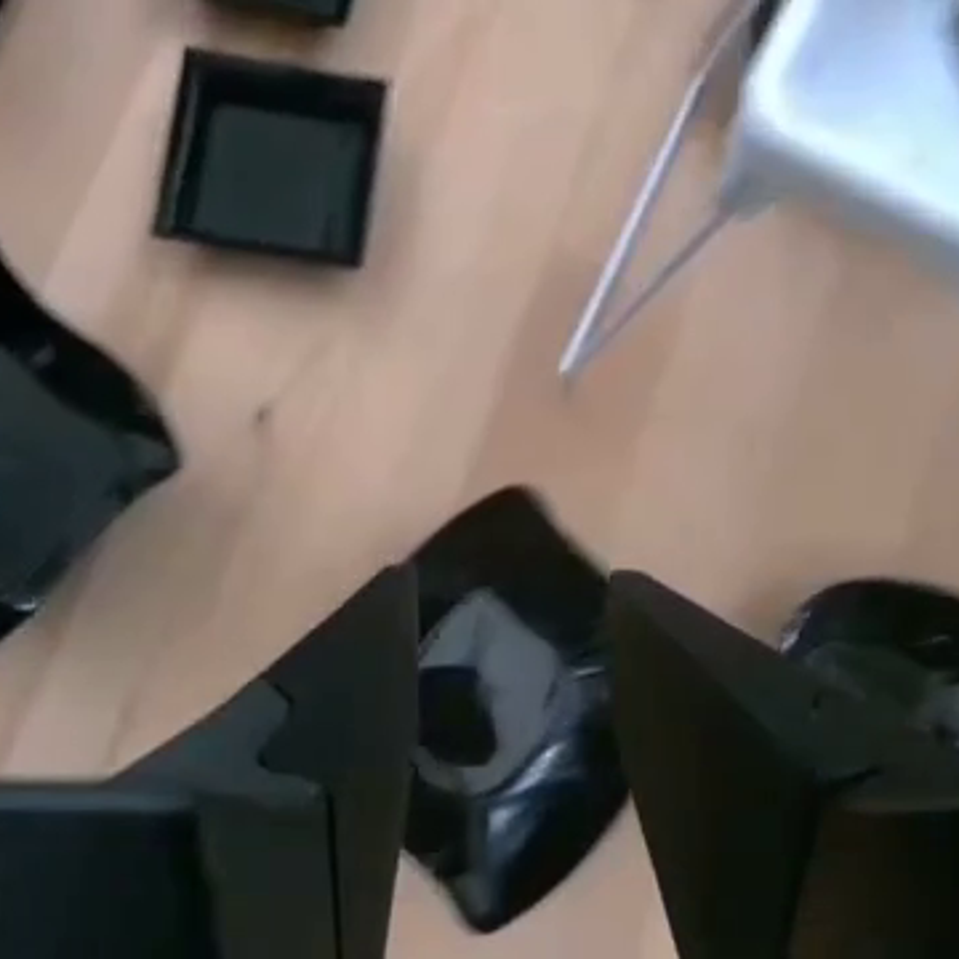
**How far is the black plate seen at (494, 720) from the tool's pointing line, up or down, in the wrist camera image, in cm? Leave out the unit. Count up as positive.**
-8.7

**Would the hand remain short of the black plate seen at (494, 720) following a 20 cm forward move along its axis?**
nope

